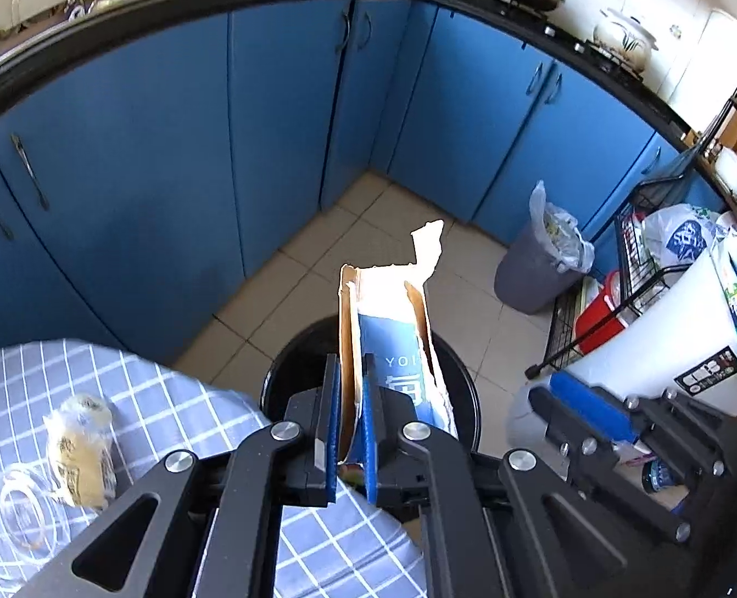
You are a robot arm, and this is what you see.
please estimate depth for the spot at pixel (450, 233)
roughly 125 cm
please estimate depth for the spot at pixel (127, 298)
roughly 50 cm
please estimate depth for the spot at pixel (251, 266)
roughly 89 cm
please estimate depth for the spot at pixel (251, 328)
roughly 88 cm
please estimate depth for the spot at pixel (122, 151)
roughly 33 cm
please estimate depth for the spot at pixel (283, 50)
roughly 48 cm
